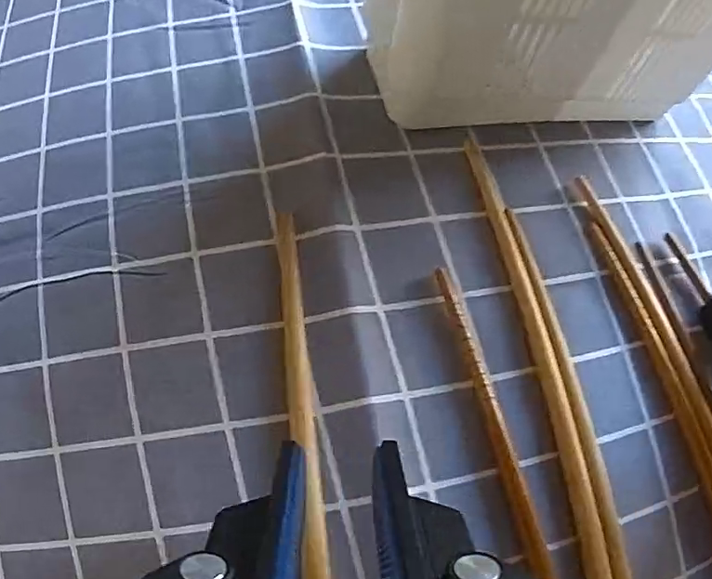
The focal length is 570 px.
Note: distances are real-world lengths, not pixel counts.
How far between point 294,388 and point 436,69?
10.7cm

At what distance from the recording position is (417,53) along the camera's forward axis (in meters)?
0.164

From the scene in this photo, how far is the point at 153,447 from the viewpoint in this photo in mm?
150

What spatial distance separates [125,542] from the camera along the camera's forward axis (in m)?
0.138

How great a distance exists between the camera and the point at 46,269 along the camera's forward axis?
16.6cm

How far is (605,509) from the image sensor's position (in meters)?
0.154

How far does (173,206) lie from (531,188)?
0.408 ft

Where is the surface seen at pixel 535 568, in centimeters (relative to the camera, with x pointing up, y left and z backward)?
(-8.1, -5.3, -14.7)

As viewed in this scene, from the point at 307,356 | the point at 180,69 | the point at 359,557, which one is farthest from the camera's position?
the point at 180,69

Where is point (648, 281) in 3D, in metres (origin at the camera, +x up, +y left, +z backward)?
(0.004, -0.106, -0.189)

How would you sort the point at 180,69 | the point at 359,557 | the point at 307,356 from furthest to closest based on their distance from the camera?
the point at 180,69 → the point at 307,356 → the point at 359,557

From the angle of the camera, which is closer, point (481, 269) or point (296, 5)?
point (481, 269)

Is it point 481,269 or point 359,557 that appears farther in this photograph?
point 481,269

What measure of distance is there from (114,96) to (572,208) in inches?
6.90

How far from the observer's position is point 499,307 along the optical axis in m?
0.179

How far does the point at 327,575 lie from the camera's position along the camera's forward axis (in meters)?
0.142

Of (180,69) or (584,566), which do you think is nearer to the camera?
(584,566)

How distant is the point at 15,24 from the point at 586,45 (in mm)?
237

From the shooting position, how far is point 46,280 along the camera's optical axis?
0.164 metres

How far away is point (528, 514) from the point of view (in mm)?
153

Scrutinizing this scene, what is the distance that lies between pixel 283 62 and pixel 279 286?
94 millimetres

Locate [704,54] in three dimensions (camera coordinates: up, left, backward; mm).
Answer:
(91, -132, -175)

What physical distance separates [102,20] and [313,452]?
0.647ft
